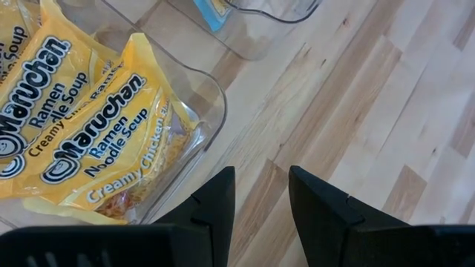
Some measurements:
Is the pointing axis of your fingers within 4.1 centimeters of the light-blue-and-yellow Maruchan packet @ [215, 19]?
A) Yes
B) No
B
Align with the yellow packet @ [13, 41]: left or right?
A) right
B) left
B
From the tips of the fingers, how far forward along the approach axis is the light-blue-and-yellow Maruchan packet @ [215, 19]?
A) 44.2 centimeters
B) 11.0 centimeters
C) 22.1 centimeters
C
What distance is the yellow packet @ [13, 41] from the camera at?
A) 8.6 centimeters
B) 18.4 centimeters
B
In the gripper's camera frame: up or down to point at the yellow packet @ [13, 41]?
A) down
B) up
B
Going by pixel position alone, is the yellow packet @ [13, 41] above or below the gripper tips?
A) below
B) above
B
